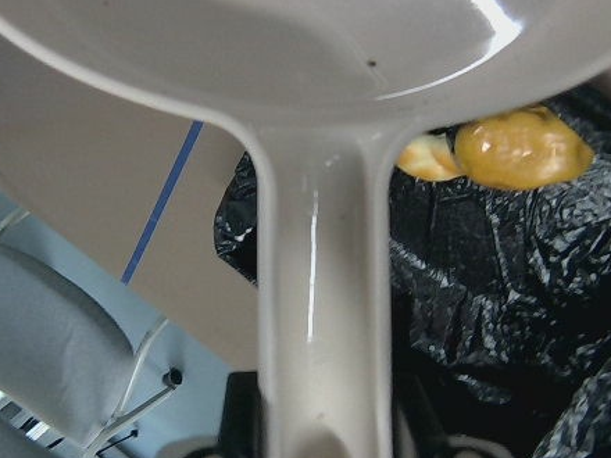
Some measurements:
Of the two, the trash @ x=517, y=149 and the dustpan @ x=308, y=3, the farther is the trash.
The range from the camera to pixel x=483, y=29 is 20 cm.
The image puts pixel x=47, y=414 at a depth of 157 cm.
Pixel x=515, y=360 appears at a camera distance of 53 cm.
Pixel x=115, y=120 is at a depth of 61 cm.
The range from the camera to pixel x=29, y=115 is 65 cm.
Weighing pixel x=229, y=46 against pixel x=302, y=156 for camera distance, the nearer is pixel x=302, y=156.
